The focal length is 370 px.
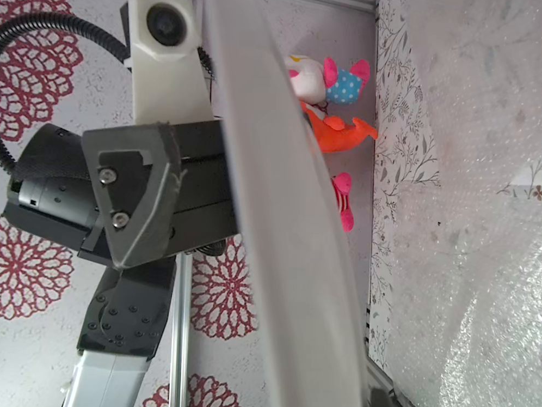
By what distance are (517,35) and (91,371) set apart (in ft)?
1.660

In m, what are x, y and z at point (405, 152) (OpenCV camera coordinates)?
(0.235, -0.084, 0.600)

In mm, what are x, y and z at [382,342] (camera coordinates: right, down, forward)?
(215, 247, 666)

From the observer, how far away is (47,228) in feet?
0.947

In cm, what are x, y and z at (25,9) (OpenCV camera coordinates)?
(-40.7, -31.3, 74.4)

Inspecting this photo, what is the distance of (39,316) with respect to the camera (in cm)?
76.1

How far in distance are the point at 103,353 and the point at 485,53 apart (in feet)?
1.591

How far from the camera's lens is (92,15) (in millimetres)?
756

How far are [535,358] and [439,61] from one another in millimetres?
389

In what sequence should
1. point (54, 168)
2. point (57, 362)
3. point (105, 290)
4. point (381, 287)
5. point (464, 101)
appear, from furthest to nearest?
point (57, 362), point (381, 287), point (464, 101), point (105, 290), point (54, 168)

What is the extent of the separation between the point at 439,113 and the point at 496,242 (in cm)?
20.8

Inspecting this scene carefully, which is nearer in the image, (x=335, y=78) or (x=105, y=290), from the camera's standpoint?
(x=105, y=290)

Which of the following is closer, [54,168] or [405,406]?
[54,168]

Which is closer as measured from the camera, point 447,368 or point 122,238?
point 122,238

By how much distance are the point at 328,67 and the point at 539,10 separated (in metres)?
0.411

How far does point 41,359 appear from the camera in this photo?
762mm

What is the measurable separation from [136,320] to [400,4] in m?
0.633

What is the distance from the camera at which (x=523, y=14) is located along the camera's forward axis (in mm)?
340

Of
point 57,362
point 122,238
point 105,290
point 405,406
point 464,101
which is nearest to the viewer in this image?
point 122,238

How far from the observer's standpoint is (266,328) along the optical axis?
0.210ft

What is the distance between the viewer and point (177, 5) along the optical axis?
228mm

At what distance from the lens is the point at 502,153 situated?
0.365m

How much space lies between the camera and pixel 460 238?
432 mm
